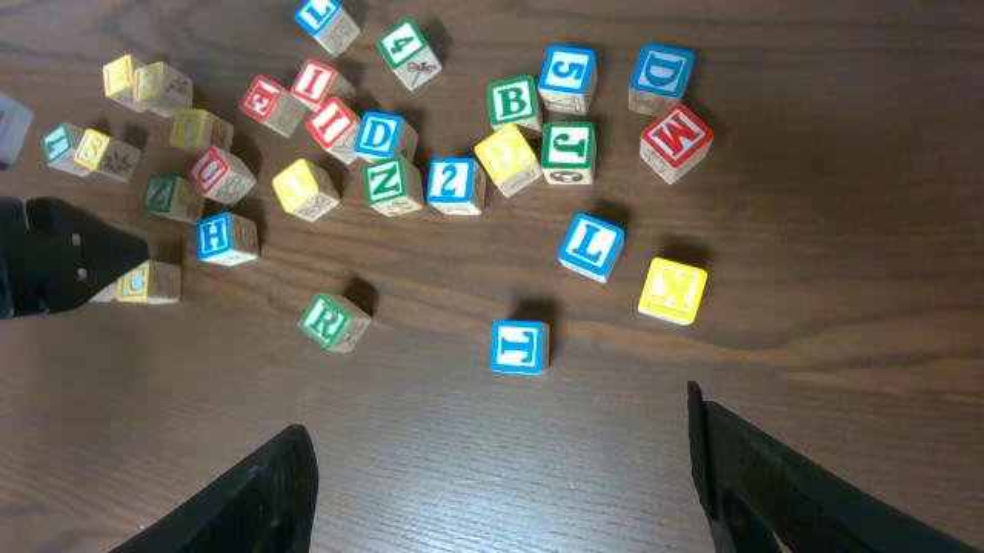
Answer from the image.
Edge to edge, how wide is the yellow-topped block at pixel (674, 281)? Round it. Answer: Around 3 cm
